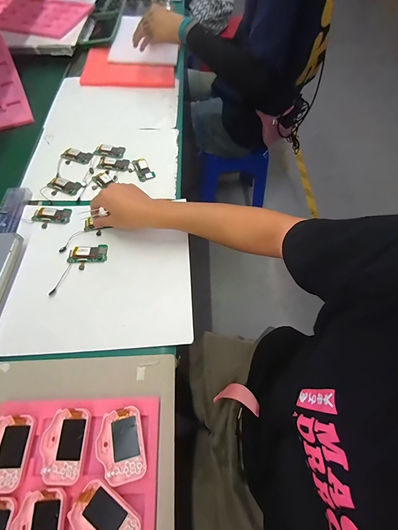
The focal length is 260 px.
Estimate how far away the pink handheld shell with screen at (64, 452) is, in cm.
34.3
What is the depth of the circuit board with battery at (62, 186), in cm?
58.0
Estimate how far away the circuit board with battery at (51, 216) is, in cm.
53.7
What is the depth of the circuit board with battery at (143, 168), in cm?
60.7
